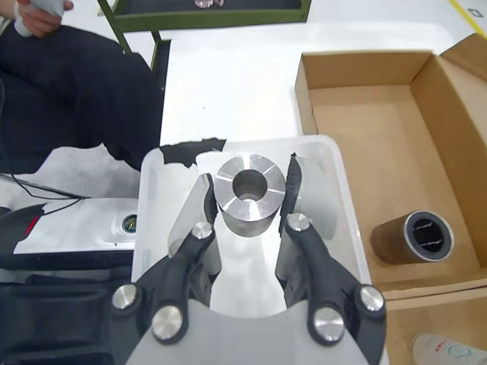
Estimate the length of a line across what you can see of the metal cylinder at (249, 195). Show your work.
True span ~ 3.6 cm
Opposite edges: (216, 201), (284, 189)
Span in pixels = sqrt((284 - 216)**2 + (201 - 189)**2) = 69 px
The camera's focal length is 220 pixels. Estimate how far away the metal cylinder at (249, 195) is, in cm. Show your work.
Distance = focal length * true span / span in pixels = 220 * 3.6 / 69 = 11.5 cm
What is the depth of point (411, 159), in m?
0.309
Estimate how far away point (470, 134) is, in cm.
26.2
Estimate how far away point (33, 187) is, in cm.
62.7
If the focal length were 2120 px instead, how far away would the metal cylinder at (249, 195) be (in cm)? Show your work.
Distance = focal length * true span / span in pixels = 2120 * 3.6 / 69 = 110.6 cm
